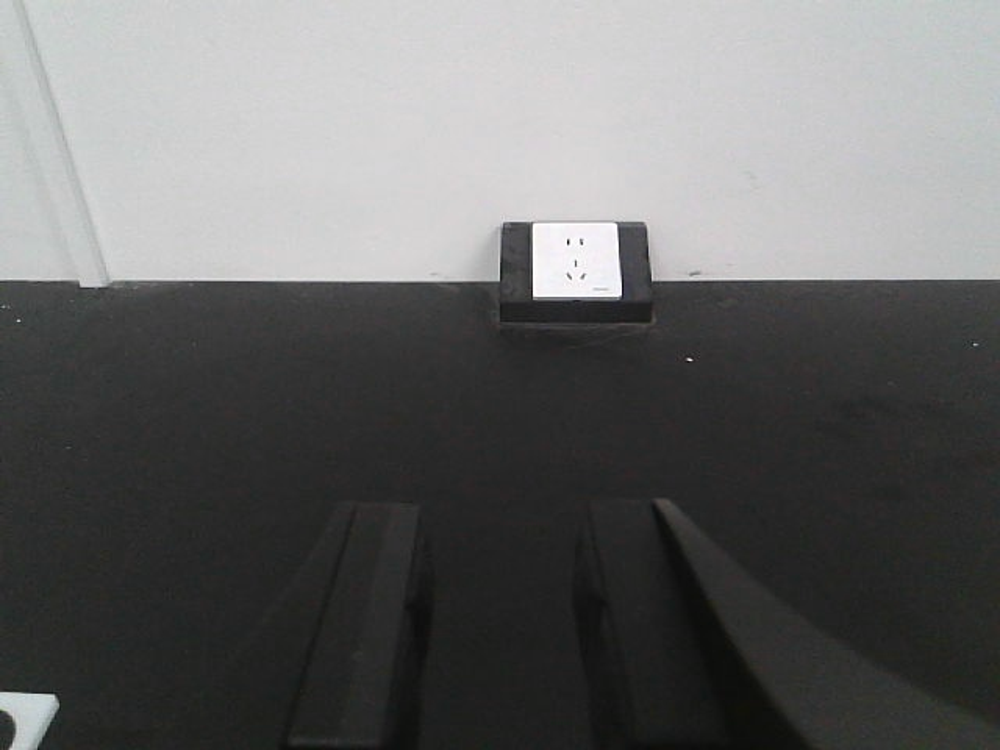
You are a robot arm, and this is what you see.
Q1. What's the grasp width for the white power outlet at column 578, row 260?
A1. 8.5 cm

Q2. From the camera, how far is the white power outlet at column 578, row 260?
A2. 75.7 cm

